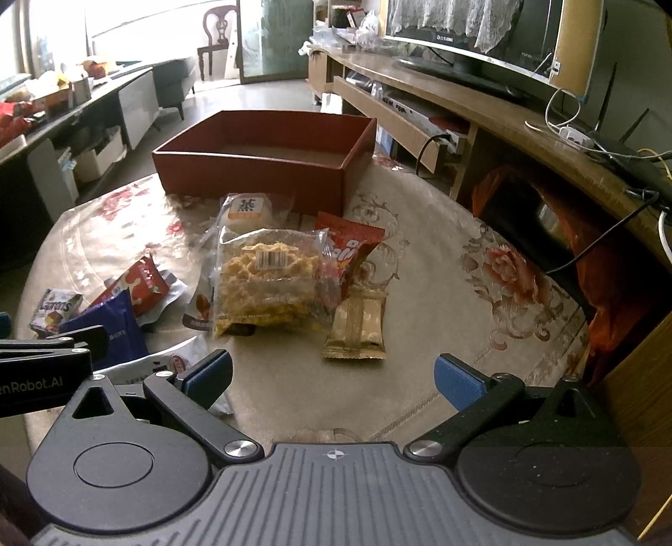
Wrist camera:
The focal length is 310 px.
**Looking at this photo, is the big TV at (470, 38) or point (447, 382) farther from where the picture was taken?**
the big TV at (470, 38)

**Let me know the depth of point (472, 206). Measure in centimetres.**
51.1 cm

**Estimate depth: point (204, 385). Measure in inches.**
3.9 in

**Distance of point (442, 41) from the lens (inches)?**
24.3 in

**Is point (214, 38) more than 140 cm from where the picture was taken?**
yes

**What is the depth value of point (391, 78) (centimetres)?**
50.8 cm

